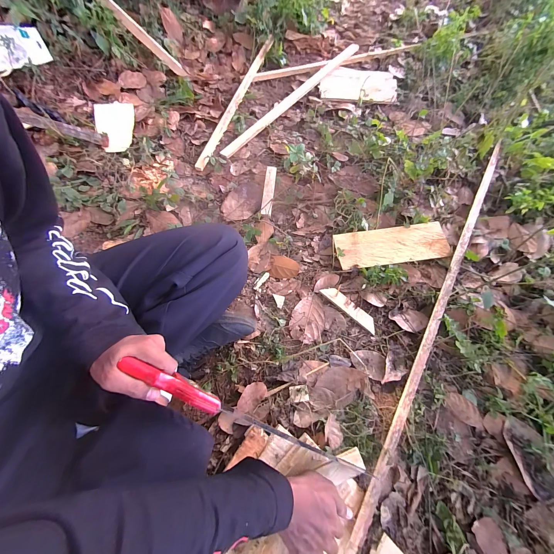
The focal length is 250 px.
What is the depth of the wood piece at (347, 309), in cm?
62.2
